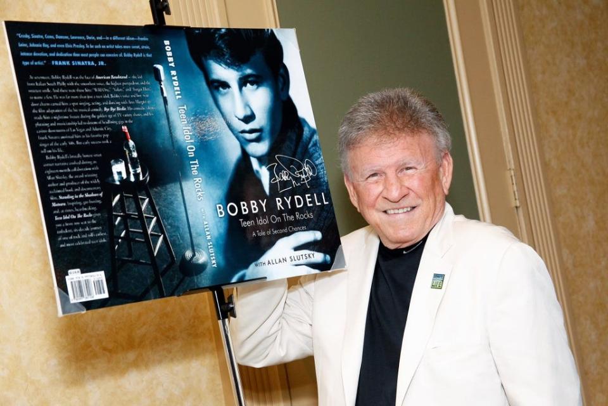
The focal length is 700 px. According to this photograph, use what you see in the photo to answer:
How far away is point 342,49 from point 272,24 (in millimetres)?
264

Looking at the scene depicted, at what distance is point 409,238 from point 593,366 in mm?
1600

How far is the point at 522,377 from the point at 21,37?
3.66 feet

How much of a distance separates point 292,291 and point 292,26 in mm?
817

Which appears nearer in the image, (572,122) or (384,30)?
(384,30)

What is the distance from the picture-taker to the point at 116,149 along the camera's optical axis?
1275mm

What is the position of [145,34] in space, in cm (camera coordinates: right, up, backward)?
(-31, 32, -136)

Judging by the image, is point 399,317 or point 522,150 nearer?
point 399,317

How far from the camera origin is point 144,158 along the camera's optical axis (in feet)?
4.28

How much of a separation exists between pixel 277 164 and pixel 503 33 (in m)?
1.52

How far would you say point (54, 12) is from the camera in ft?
5.91

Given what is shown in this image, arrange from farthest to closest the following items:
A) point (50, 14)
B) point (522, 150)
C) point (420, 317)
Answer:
1. point (522, 150)
2. point (50, 14)
3. point (420, 317)

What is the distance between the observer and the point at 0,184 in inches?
66.3

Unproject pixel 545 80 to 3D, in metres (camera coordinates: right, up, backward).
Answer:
(0.96, 0.49, -2.79)

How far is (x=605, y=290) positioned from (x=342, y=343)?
1.73m

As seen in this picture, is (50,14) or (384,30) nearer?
(50,14)

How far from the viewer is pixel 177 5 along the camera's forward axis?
189cm

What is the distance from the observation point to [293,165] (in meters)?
1.48

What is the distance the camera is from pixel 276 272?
1.41 m

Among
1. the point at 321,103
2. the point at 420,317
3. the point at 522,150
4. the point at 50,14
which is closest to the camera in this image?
the point at 420,317

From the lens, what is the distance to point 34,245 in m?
1.70

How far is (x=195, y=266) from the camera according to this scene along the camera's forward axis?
132 cm

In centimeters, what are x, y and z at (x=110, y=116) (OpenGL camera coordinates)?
(-35, 16, -128)
